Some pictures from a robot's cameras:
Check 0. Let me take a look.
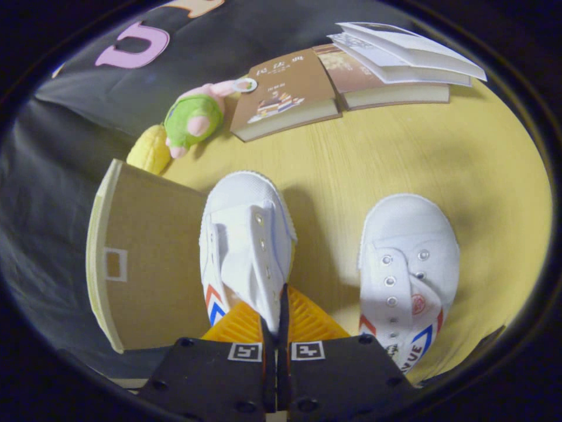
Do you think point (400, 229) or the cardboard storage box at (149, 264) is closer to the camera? point (400, 229)
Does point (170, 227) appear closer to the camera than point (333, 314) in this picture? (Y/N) N.
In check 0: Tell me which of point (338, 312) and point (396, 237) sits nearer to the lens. point (396, 237)
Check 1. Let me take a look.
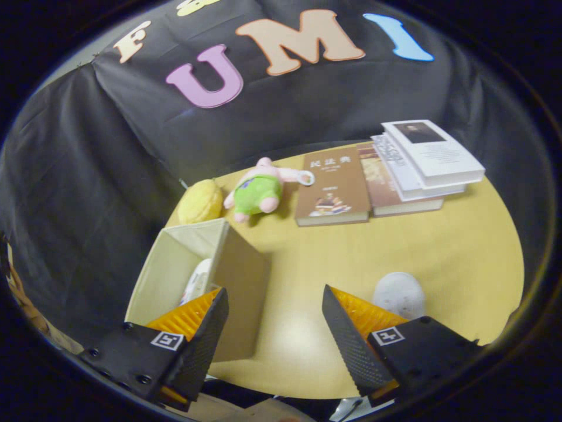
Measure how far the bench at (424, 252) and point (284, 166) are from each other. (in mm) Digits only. 533
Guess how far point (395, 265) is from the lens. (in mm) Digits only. 301
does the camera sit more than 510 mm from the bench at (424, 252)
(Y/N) N.
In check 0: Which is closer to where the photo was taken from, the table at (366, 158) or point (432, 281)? point (432, 281)
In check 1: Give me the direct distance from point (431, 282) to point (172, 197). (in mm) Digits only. 1167
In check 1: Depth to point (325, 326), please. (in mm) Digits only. 278
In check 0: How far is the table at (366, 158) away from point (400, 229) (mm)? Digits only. 111
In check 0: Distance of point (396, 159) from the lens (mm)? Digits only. 179
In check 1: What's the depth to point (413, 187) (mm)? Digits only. 310
